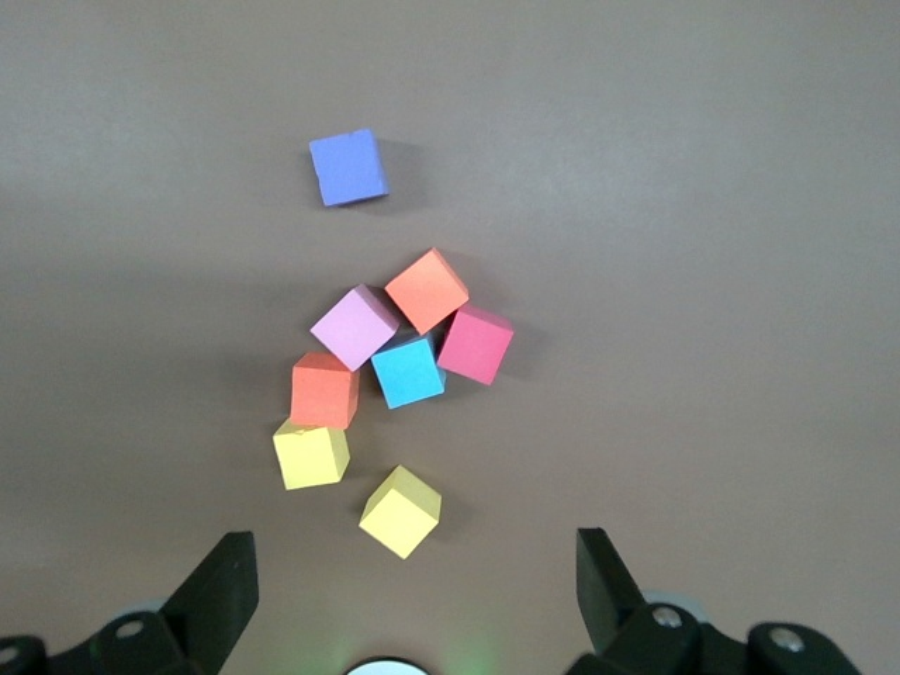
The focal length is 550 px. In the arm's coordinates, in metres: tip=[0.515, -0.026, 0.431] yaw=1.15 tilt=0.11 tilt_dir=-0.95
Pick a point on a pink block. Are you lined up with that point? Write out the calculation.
Pink block: at (480, 336)
Where the gripper would land: (458, 321)
Gap right in the picture ≈ 0.021 m
Gap up in the picture ≈ -0.016 m
Picture right, in the arm's axes = (cos(yaw), sin(yaw)) = (cos(1.15), sin(1.15)) = (0.408, 0.913)
Picture up, in the arm's axes = (-sin(yaw), cos(yaw)) = (-0.913, 0.408)
Move = gap right · picture right + gap up · picture up = 0.021 · (0.408, 0.913) + (-0.016) · (-0.913, 0.408) = (0.023, 0.013) m
New position = tip + move = (0.515, -0.026) + (0.023, 0.013) = (0.538, -0.013) m
Distance to move = √(0.023² + 0.013²) = 0.026 m
Lined up (within 0.02 m)? 0.026 ≥ 0.02, so no
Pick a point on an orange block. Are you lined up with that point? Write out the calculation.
Orange block: at (326, 387)
Where the gripper would land: (458, 321)
Gap right in the picture ≈ -0.133 m
Gap up in the picture ≈ -0.067 m
Picture right, in the arm's axes = (cos(yaw), sin(yaw)) = (cos(1.15), sin(1.15)) = (0.408, 0.913)
Picture up, in the arm's axes = (-sin(yaw), cos(yaw)) = (-0.913, 0.408)
Move = gap right · picture right + gap up · picture up = -0.133 · (0.408, 0.913) + (-0.067) · (-0.913, 0.408) = (0.007, -0.149) m
New position = tip + move = (0.515, -0.026) + (0.007, -0.149) = (0.522, -0.175) m
Distance to move = √(0.007² + (-0.149)²) = 0.149 m
Lined up (within 0.02 m)? 0.149 ≥ 0.02, so no
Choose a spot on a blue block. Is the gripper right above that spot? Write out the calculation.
Blue block: at (345, 161)
Where the gripper would land: (458, 321)
Gap right in the picture ≈ -0.103 m
Gap up in the picture ≈ 0.151 m
Picture right, in the arm's axes = (cos(yaw), sin(yaw)) = (cos(1.15), sin(1.15)) = (0.408, 0.913)
Picture up, in the arm's axes = (-sin(yaw), cos(yaw)) = (-0.913, 0.408)
Move = gap right · picture right + gap up · picture up = -0.103 · (0.408, 0.913) + 0.151 · (-0.913, 0.408) = (-0.180, -0.032) m
New position = tip + move = (0.515, -0.026) + (-0.180, -0.032) = (0.335, -0.058) m
Distance to move = √((-0.180)² + (-0.032)²) = 0.183 m
Lined up (within 0.02 m)? 0.183 ≥ 0.02, so no
